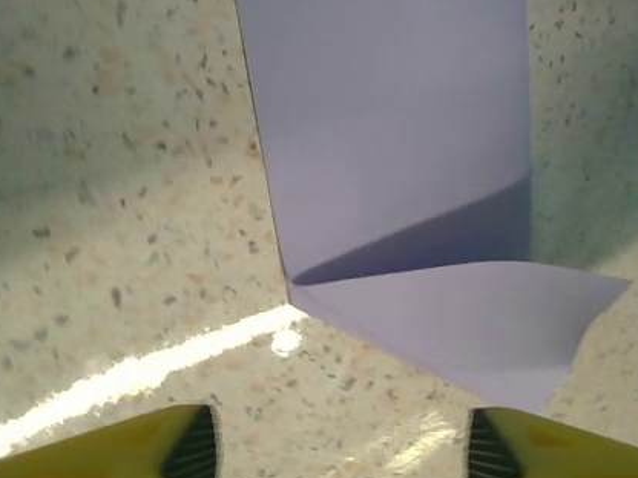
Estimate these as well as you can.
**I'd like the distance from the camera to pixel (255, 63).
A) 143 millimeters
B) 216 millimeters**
A

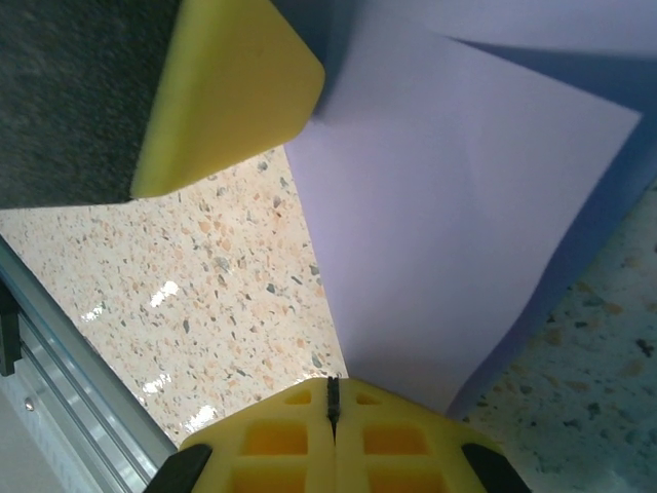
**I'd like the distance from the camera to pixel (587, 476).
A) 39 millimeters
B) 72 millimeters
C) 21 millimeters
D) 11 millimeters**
B

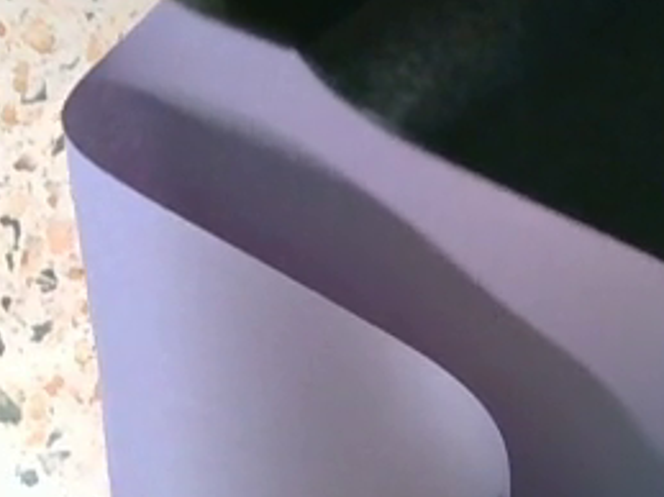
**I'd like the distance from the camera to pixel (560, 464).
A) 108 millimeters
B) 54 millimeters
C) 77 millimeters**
A

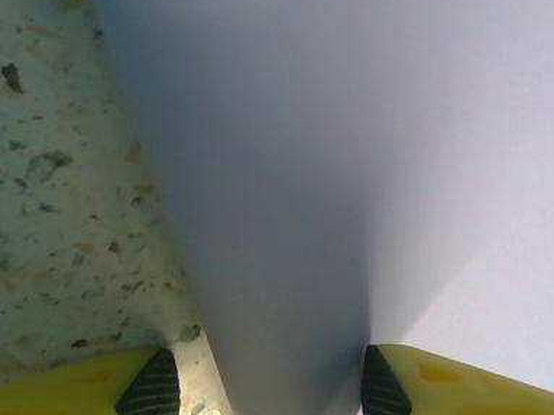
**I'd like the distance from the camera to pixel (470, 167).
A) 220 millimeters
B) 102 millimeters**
B

